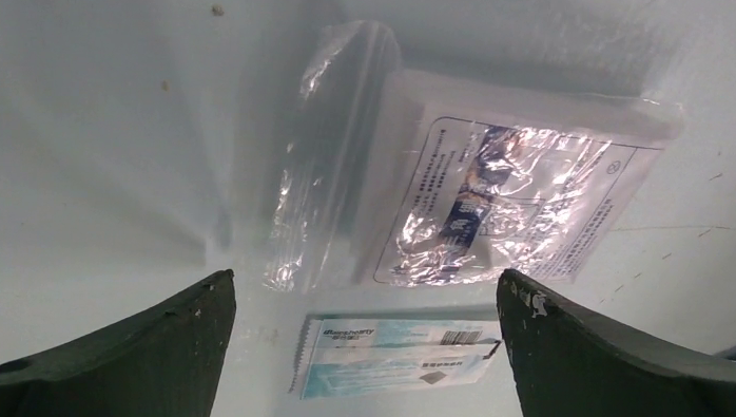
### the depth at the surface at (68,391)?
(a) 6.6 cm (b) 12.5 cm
(a)

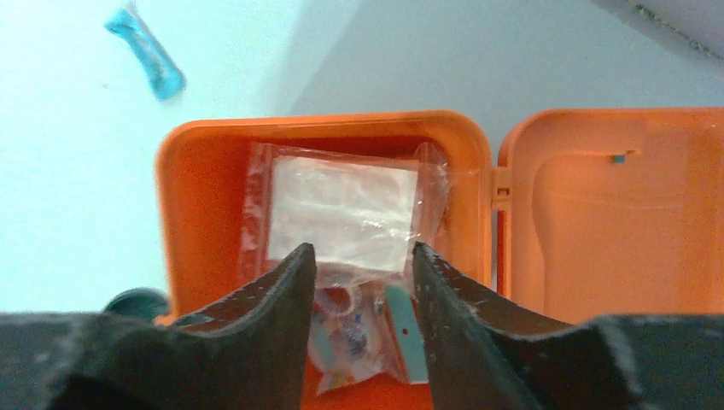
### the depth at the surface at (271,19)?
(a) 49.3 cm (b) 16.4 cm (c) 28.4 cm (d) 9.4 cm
(c)

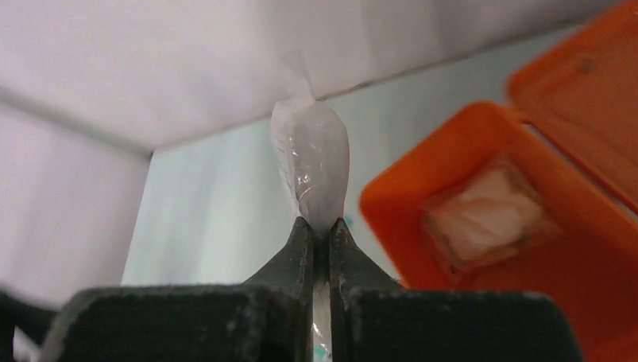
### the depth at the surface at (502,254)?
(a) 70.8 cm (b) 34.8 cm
(b)

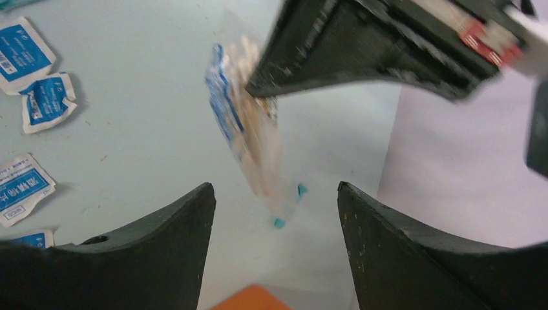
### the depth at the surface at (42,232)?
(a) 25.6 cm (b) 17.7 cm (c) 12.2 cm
(a)

